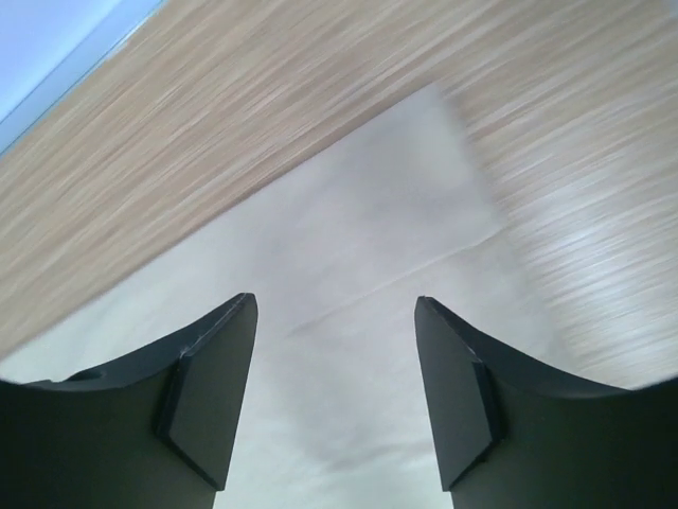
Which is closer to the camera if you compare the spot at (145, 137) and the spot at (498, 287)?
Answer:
the spot at (498, 287)
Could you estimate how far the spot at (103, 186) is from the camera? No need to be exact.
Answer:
0.36 metres
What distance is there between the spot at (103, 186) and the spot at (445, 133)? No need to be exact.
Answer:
0.29 metres
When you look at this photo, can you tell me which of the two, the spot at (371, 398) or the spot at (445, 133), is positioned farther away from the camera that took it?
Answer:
the spot at (371, 398)
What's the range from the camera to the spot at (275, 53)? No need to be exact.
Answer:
0.30 metres
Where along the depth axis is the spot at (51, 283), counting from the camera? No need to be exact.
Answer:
0.40 metres
